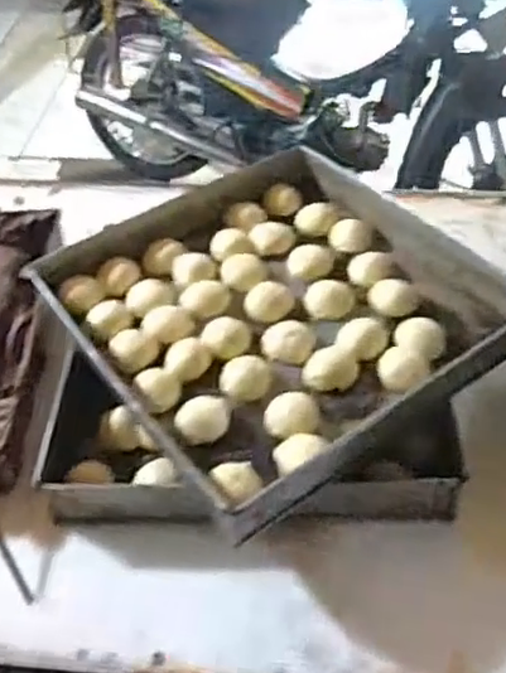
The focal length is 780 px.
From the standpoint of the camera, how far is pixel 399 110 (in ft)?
7.392

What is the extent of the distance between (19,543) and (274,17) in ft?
6.313

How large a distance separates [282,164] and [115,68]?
174.6 centimetres

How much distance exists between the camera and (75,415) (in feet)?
2.955

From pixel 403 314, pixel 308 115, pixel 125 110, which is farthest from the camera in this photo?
pixel 125 110

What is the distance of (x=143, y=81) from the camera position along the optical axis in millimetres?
2518

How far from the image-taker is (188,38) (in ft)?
7.757

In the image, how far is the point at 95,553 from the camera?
0.780m

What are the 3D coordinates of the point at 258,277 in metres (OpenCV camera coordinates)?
(0.006, -0.070, 0.926)

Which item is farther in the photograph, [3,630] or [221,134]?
[221,134]

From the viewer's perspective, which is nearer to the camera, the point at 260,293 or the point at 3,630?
the point at 3,630

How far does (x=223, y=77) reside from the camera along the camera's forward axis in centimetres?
240.6

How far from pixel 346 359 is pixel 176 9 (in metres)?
1.838

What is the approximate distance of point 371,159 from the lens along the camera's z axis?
7.670 ft

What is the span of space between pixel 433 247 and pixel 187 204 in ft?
1.007

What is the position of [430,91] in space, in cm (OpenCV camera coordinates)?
(51.7, -71.2, 220.7)

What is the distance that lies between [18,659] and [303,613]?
0.257 m

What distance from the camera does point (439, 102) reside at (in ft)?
7.214

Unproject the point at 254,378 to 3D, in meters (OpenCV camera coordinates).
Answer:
(0.001, 0.043, 0.818)

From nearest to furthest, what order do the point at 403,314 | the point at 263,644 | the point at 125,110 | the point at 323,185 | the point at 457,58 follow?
1. the point at 263,644
2. the point at 403,314
3. the point at 323,185
4. the point at 457,58
5. the point at 125,110

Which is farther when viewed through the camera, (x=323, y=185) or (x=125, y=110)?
(x=125, y=110)

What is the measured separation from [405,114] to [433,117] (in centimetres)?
8.7

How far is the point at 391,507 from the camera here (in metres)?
0.782
